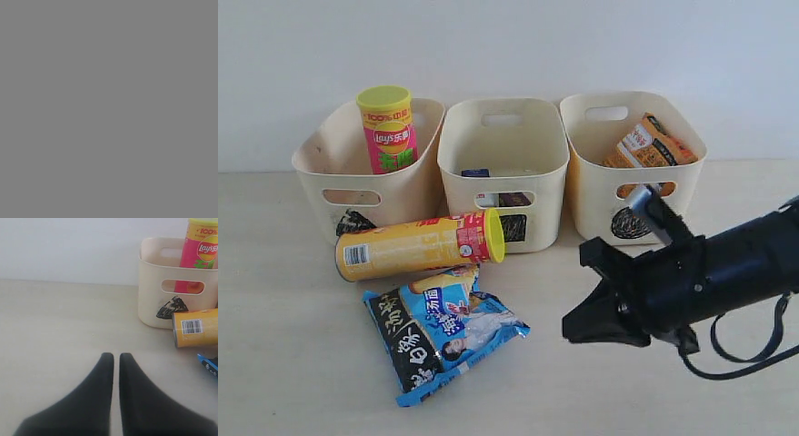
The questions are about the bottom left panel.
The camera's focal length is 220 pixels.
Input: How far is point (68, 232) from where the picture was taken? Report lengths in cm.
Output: 61.4 centimeters
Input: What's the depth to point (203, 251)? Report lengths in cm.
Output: 41.4 centimeters
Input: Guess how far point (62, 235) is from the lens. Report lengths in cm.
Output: 62.1 centimeters
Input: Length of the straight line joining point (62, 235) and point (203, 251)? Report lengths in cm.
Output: 38.8 centimeters
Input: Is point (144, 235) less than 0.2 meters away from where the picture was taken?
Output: no
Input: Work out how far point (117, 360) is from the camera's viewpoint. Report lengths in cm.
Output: 10.3 centimeters
